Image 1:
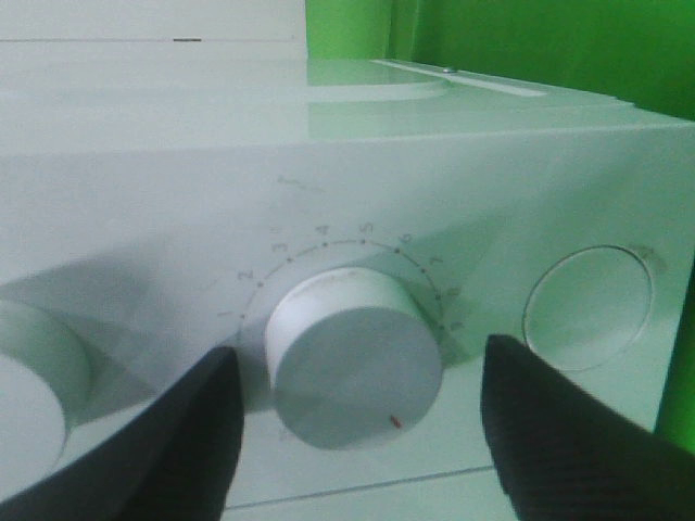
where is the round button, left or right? right
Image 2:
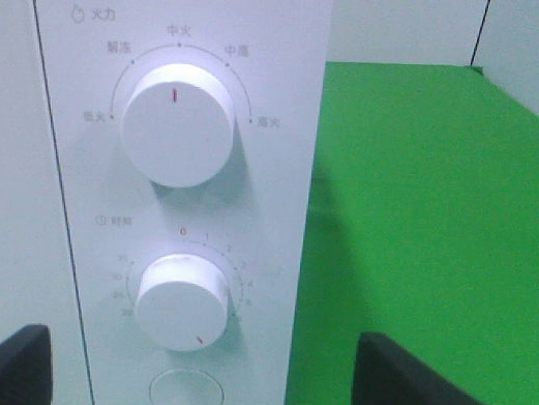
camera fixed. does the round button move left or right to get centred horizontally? right
